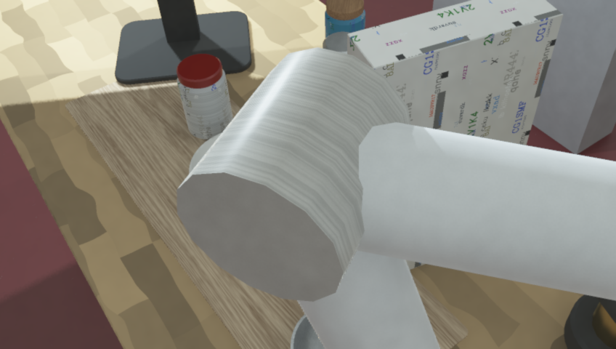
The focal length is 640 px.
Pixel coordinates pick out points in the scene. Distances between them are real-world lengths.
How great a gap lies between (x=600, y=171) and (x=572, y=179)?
0.015 metres

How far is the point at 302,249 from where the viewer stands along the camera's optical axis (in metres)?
0.270

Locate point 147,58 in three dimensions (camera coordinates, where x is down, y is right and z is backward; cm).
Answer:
(-18.9, -26.3, -104.5)

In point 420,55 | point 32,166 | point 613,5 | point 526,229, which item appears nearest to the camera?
point 526,229

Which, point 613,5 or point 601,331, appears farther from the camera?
point 613,5

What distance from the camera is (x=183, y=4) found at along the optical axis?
1.024 metres

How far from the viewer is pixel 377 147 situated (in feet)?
0.922

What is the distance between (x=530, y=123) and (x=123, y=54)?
68.4 cm

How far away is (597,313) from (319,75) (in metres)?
0.490

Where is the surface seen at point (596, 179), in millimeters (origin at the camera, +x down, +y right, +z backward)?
(2, 125, -278)

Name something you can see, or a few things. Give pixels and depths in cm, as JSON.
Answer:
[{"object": "jar", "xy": [204, 95], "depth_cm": 85.5}, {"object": "monitor", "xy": [179, 41], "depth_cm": 107.2}]

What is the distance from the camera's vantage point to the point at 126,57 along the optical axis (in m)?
1.049

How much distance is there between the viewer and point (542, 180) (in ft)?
0.903

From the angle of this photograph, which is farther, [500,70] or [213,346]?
[213,346]

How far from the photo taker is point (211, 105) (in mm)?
870

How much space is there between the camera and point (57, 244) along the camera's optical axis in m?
1.812

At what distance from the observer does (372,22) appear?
97.91 inches

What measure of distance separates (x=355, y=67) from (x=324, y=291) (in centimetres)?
10.4
